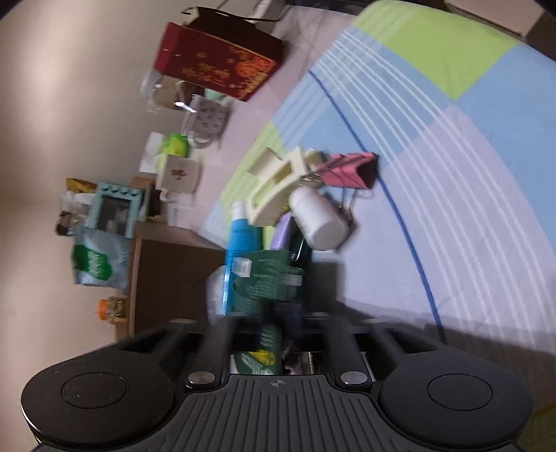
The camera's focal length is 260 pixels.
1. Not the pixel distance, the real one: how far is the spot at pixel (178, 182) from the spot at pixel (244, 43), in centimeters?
32
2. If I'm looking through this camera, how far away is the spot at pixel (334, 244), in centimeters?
18
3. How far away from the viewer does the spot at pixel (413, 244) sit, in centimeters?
14
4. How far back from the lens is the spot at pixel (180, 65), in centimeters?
29
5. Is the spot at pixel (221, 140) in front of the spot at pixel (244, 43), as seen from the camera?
no
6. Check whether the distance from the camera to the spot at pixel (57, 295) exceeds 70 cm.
yes
